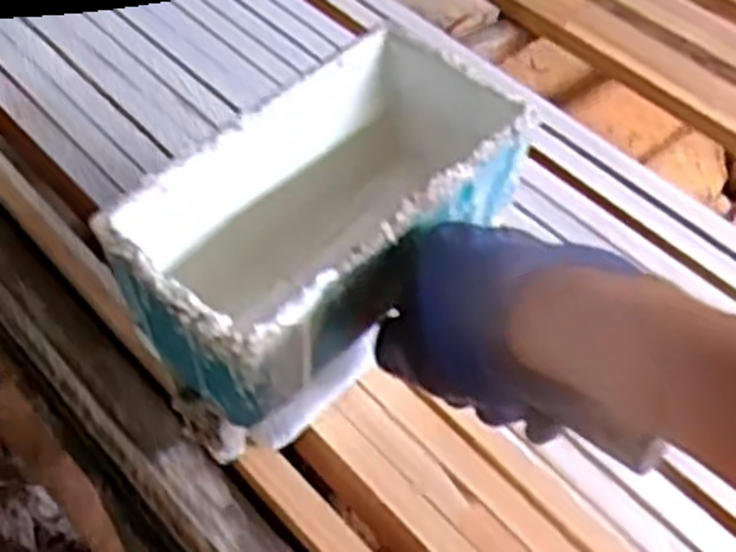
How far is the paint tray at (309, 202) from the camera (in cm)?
46.2
